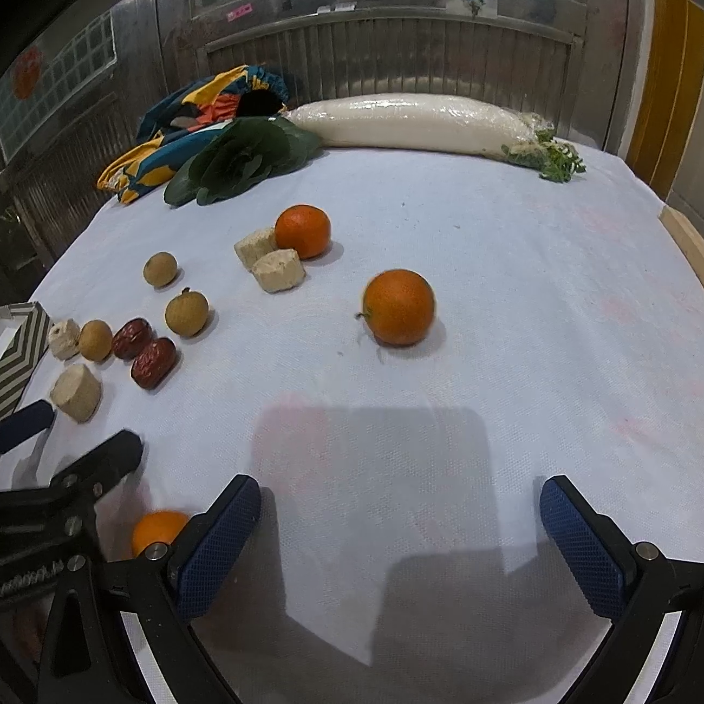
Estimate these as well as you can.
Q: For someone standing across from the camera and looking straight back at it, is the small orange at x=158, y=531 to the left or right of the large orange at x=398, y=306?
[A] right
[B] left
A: [A]
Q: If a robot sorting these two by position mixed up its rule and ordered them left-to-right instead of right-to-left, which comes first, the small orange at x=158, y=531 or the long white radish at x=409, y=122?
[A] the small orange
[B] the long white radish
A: [A]
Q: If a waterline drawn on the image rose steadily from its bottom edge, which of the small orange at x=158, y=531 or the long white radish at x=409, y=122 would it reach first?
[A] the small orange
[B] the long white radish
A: [A]
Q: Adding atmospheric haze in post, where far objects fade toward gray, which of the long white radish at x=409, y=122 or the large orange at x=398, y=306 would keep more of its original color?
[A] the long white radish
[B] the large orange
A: [B]
